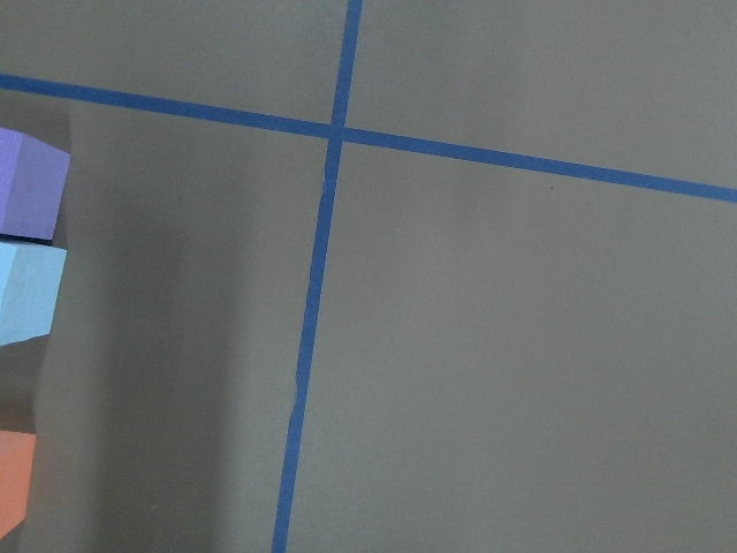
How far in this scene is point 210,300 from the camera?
1.249ft

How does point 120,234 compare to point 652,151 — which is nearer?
point 120,234

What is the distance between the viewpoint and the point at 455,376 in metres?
0.397

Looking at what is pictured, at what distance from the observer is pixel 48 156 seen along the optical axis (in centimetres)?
34.1

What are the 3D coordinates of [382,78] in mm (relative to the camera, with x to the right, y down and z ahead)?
(10, -142, 387)

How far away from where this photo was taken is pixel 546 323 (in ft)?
1.318

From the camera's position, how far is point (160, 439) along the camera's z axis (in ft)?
1.246

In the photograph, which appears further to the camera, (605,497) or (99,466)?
(605,497)

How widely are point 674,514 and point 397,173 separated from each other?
0.342 metres

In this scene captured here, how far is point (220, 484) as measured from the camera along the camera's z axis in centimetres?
38.4

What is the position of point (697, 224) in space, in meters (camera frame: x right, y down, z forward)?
(0.254, -0.039, 0.410)

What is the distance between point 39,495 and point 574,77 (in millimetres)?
493

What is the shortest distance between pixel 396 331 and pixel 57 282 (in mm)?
241

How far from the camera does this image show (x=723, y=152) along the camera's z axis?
0.410m

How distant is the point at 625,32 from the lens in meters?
0.401

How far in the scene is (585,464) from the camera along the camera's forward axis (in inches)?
16.03

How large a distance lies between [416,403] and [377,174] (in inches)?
6.76

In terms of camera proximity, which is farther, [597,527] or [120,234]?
[597,527]

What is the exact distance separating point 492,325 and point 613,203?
0.131 meters

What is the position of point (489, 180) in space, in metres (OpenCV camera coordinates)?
(0.090, -0.070, 0.395)

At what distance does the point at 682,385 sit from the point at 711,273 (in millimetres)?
90
